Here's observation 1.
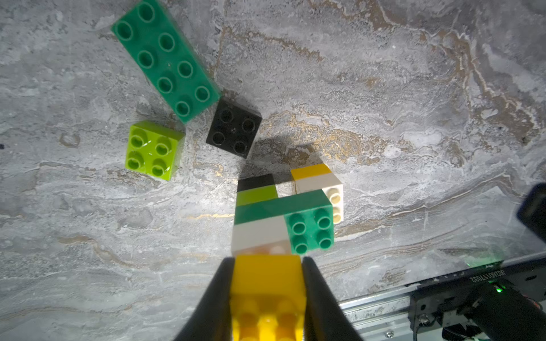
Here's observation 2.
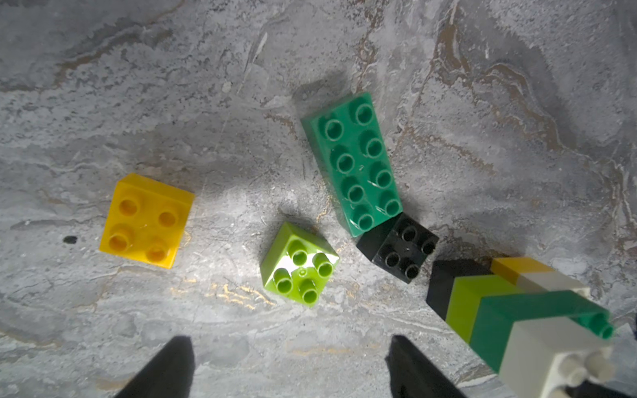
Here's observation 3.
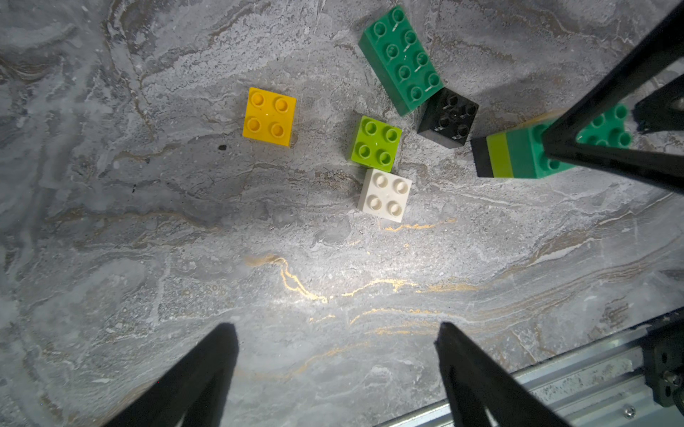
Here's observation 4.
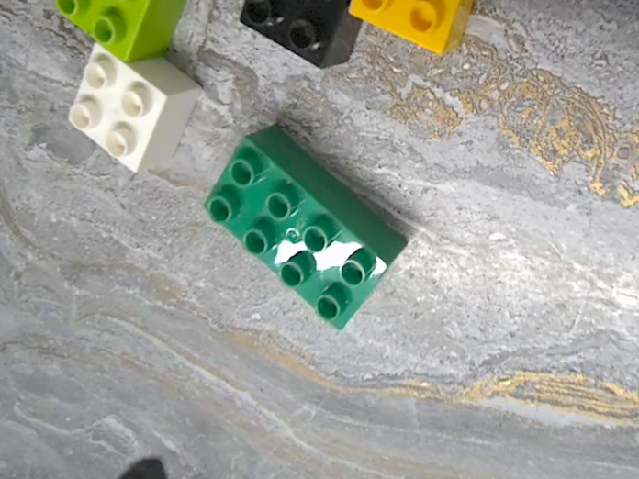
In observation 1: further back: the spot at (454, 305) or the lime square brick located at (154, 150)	the spot at (454, 305)
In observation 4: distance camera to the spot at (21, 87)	28 centimeters
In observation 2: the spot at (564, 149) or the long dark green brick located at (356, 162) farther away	the spot at (564, 149)
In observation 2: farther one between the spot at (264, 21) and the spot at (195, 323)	the spot at (195, 323)
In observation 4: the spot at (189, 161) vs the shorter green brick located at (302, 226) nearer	the shorter green brick located at (302, 226)
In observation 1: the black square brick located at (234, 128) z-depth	14 centimeters
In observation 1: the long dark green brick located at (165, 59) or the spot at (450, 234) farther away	the spot at (450, 234)
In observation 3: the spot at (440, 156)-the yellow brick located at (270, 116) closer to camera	the yellow brick located at (270, 116)
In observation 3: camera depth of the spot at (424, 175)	20 centimeters
